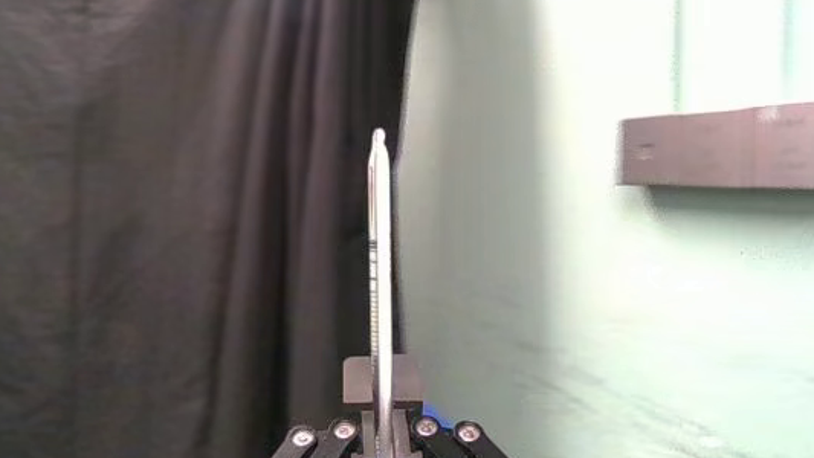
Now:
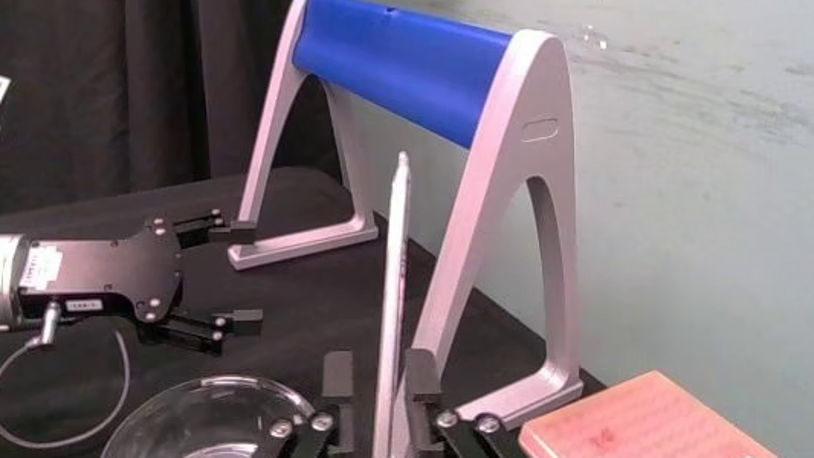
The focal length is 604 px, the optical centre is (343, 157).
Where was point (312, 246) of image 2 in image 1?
out of view
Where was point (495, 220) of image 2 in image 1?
out of view
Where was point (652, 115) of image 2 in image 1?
out of view
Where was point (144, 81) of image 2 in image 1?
[232, 398]
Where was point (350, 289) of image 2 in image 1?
out of view
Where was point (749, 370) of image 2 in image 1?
out of view
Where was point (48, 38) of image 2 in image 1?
[150, 339]
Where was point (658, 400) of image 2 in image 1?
out of view
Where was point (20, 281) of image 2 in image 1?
out of view
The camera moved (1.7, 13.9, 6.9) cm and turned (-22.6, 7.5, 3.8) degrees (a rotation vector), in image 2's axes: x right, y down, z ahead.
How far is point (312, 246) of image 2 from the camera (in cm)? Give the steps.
Match in image 1: out of view, so can't triangulate
Depth ≈ 62.7 cm
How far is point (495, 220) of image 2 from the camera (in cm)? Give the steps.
Match in image 1: out of view, so can't triangulate
Depth ≈ 33.4 cm
